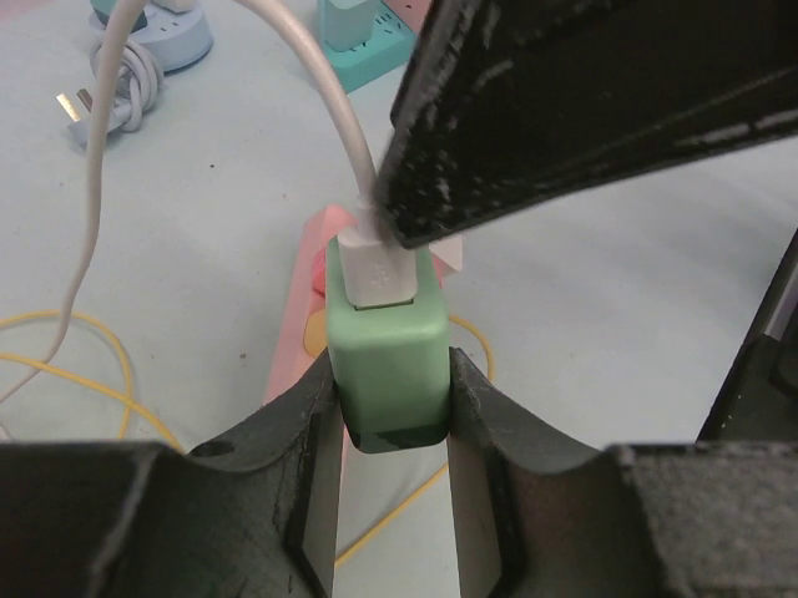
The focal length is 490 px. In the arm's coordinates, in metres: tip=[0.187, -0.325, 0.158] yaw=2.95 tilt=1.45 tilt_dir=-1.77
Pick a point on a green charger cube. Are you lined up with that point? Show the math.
Green charger cube: at (389, 351)
Spot straight below the gripper: (392, 352)
Offset right in the image ≈ -0.001 m
Offset up in the image ≈ -0.017 m
Image right, in the arm's axes = (cos(yaw), sin(yaw)) = (cos(2.95), sin(2.95)) = (-0.982, 0.190)
Image up, in the arm's axes = (-sin(yaw), cos(yaw)) = (-0.190, -0.982)
Move = offset right × image right + offset up × image up = -0.001 × (-0.982, 0.190) + (-0.017) × (-0.190, -0.982) = (0.004, 0.017) m
Target = tip + move = (0.187, -0.325) + (0.004, 0.017) = (0.191, -0.308) m
Distance to move = √(0.004² + 0.017²) = 0.017 m
Lined up (within 0.02 m)? 0.017 < 0.02, so yes
